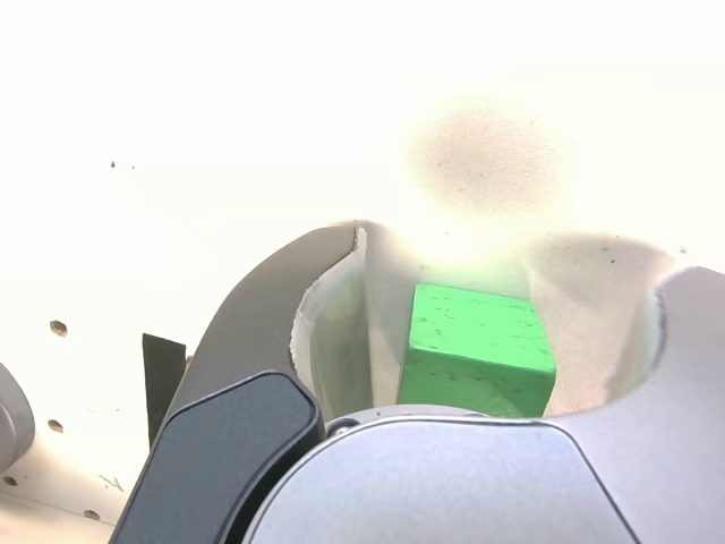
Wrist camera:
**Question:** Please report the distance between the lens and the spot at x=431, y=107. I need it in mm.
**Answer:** 117mm

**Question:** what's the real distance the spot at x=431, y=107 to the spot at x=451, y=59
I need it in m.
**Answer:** 0.012m

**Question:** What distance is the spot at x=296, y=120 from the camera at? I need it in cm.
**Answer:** 12.6cm

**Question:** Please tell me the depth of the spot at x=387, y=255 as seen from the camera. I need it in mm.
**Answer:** 139mm

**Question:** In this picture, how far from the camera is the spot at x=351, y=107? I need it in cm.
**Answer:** 12.1cm

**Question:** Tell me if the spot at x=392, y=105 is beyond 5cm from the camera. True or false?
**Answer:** true

